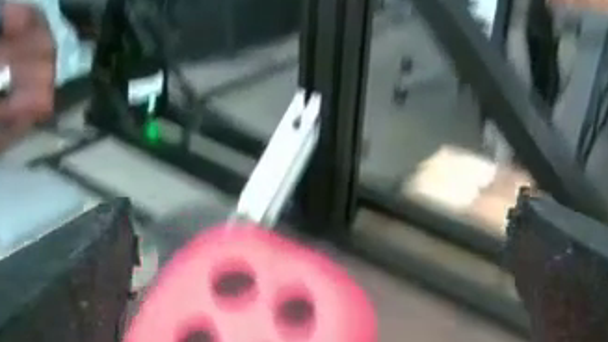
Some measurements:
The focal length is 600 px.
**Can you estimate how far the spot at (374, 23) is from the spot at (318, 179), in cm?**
10.5 centimetres

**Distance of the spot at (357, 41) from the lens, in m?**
0.347 metres

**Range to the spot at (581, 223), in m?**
0.092 metres

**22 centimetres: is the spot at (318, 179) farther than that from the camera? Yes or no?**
yes

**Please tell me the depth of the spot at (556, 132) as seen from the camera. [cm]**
29.8 centimetres

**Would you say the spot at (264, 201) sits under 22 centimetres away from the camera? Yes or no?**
no

